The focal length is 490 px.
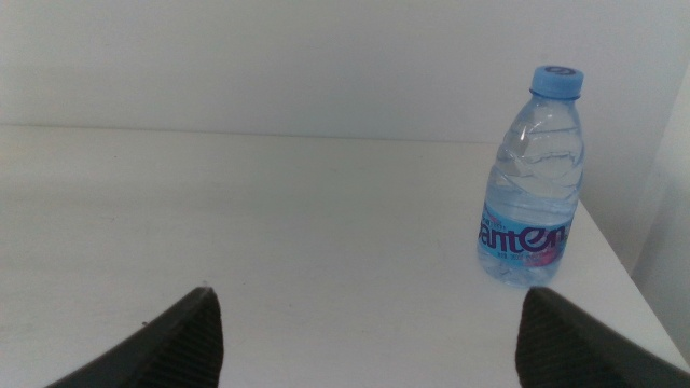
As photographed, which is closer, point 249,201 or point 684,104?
point 249,201

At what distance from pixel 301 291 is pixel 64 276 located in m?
0.186

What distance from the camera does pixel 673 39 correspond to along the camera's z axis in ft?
1.851

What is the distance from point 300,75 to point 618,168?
0.436 meters

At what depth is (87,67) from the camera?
24.22 inches

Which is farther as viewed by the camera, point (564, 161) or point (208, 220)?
point (208, 220)

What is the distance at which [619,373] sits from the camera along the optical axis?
7.9cm

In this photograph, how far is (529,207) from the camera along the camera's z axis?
0.354 meters

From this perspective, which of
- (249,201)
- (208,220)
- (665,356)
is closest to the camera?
(665,356)

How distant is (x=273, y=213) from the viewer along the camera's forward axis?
0.469 m

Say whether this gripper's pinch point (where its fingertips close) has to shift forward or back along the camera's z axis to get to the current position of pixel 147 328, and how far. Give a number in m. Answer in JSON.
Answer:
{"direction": "back", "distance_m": 0.024}

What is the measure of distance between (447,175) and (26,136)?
52.8 cm

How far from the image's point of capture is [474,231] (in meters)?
0.452

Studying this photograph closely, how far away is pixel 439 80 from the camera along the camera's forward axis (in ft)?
1.976

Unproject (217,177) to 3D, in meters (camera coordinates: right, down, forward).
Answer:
(-0.133, -0.021, 0.536)

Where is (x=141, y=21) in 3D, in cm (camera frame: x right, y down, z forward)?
(-23.4, -20.9, 58.3)

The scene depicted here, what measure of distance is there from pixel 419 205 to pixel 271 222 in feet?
0.492

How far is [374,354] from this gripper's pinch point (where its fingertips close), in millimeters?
214

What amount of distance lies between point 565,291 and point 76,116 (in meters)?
0.616

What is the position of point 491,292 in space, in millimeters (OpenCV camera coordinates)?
(118, 74, 376)

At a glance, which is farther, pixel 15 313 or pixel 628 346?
pixel 15 313

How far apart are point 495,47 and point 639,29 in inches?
6.39

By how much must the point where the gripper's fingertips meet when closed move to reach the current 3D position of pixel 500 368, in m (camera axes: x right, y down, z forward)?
(0.096, 0.077, 0.193)

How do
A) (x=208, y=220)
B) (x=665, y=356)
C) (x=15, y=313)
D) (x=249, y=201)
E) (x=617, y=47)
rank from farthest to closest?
(x=617, y=47)
(x=249, y=201)
(x=208, y=220)
(x=15, y=313)
(x=665, y=356)

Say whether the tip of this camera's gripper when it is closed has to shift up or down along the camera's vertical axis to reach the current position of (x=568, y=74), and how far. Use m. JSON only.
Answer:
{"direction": "up", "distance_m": 0.113}

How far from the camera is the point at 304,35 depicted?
1.910 feet

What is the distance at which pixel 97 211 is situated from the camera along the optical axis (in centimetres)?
46.6
